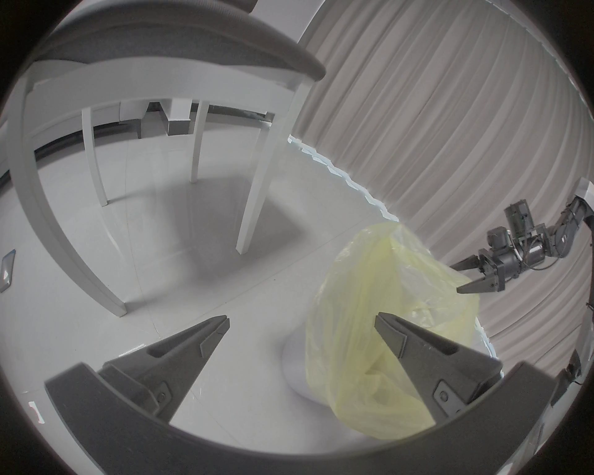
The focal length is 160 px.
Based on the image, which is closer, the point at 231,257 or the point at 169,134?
the point at 231,257

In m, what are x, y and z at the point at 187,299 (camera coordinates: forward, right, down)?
(0.292, -0.241, 0.134)

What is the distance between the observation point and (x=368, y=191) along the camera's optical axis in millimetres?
1281

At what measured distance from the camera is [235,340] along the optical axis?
28.5cm

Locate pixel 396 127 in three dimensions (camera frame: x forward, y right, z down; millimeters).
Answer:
(956, 754, -845)

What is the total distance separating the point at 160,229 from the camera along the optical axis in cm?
35.8

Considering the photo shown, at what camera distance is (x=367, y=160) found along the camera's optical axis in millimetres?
1170

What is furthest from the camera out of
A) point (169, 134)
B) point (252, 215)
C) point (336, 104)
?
point (336, 104)

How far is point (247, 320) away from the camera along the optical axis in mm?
323

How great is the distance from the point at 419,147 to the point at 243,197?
1.261 m

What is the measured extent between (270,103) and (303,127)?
5.231 ft

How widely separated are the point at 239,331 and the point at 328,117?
1726 mm

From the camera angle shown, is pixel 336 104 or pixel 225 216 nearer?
pixel 225 216

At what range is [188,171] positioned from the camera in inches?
21.94

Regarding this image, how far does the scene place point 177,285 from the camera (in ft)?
0.982

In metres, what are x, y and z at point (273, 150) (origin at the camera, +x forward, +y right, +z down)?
(0.241, -0.040, -0.143)

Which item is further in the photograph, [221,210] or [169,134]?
[169,134]

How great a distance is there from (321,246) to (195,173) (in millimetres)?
550

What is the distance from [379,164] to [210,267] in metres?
1.369

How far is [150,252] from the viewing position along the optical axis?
309mm

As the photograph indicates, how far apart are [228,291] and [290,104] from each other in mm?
388

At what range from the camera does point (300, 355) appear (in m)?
0.313

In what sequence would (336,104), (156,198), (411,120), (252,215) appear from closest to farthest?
(252,215) → (156,198) → (411,120) → (336,104)
